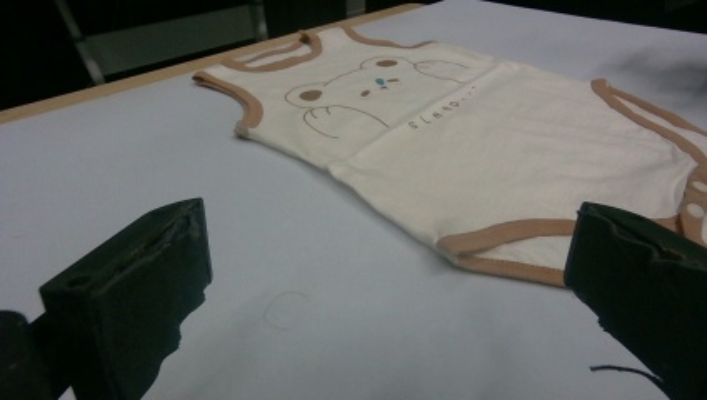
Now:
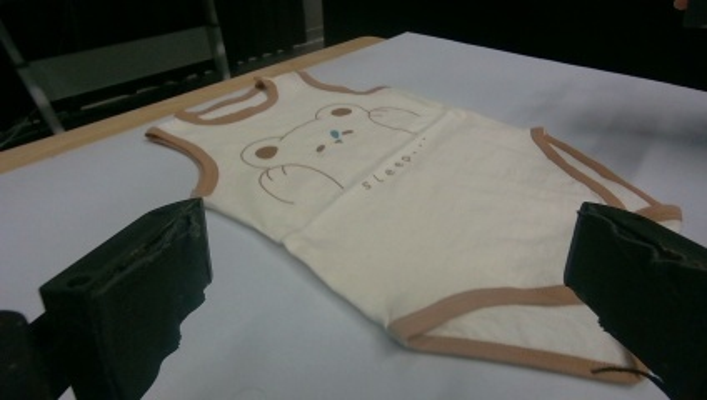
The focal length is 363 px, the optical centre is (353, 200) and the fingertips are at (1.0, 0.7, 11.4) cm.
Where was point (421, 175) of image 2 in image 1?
[470, 118]
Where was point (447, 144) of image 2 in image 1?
[499, 92]
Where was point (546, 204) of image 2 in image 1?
[609, 147]
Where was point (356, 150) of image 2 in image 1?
[401, 96]
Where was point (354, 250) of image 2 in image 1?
[400, 179]
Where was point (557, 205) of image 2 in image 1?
[622, 149]
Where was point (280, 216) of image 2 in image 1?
[324, 147]
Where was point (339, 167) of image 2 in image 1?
[384, 109]
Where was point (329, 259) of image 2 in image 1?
[374, 185]
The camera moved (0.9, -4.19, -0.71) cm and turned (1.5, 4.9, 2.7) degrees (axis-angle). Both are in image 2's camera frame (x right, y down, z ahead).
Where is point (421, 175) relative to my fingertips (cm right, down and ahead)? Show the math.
In image 1: (470, 118)
Lens distortion: small
Without the rotation = (470, 118) rotated by (-1.5, -4.9, -2.7) degrees = (432, 125)
Disparity in y = 125 - 175 = -50 px
Pixels from centre = 125 - 200 = -75 px
Depth = (focal length × move down - pixels from centre × move ahead) / disparity = (363 × (-4.19) - (-75) × (-0.71)) / (-50) = (-1520.97 - 53.25) / (-50) = -1574.22 / (-50) = 31.5 cm
Right of the camera = (x - centre x) × depth / focal length = (421 - 353) × 31.5 / 363 = 5.9 cm
Down from the camera = (y - centre y) × depth / focal length = (175 - 200) × 31.5 / 363 = -2.2 cm
From the fingertips = (right, down, depth) - fingertips = (5.9, -2.2, 31.5) - (1.0, 0.7, 11.4) = (4.9, -2.9, 20.1) cm
Would closing now pinch that exact spot? no
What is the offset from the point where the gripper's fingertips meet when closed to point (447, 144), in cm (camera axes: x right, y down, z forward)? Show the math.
In image 1: (499, 92)
Lens distortion: small
Without the rotation = (499, 92) rotated by (-1.5, -4.9, -2.7) degrees = (458, 99)
Disparity in y = 99 - 144 = -45 px
Pixels from centre = 99 - 200 = -101 px
Depth = (focal length × move down - pixels from centre × move ahead) / disparity = (363 × (-4.19) - (-101) × (-0.71)) / (-45) = (-1520.97 - 71.71) / (-45) = -1592.68 / (-45) = 35.4 cm
Right of the camera = (x - centre x) × depth / focal length = (447 - 353) × 35.4 / 363 = 9.2 cm
Down from the camera = (y - centre y) × depth / focal length = (144 - 200) × 35.4 / 363 = -5.5 cm
From the fingertips = (right, down, depth) - fingertips = (9.2, -5.5, 35.4) - (1.0, 0.7, 11.4) = (8.2, -6.2, 24.0) cm
Would closing now pinch that exact spot? no
